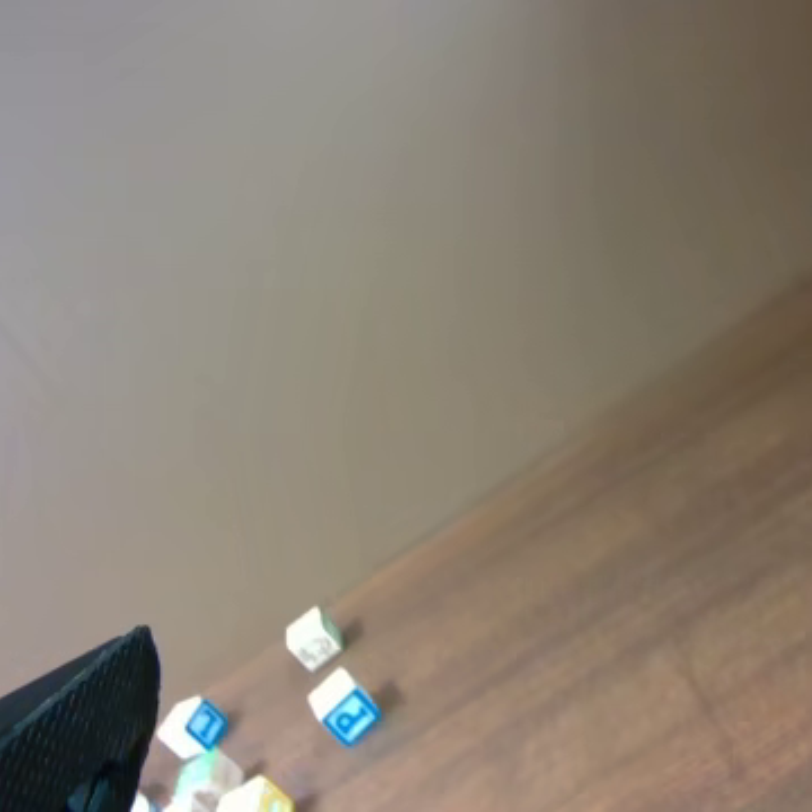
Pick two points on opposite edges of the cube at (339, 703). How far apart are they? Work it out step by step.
Actual size ≈ 4.2 cm
Edge pixels: (323, 685), (367, 733)
Apparent size = √((367 − 323)² + (733 − 685)²) = 65 px
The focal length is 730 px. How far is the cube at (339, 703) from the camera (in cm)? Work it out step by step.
Depth = focal length × actual size ÷ apparent size = 730 × 4.2 ÷ 65 = 47.2 cm
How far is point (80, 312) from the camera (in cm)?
55.7
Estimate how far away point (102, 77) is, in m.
0.522
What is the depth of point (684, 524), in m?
0.463
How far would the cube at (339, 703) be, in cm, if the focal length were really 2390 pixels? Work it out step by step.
Depth = focal length × actual size ÷ apparent size = 2390 × 4.2 ÷ 65 = 154.4 cm
